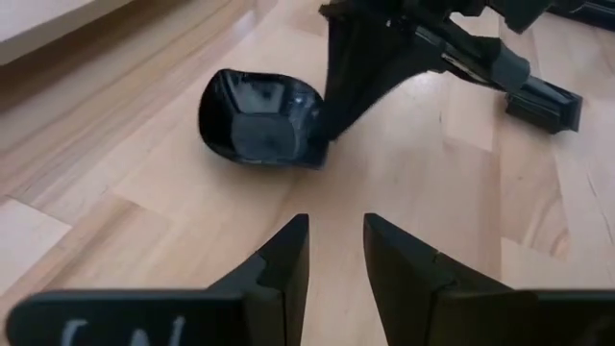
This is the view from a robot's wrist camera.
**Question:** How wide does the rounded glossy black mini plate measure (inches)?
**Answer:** 3.1

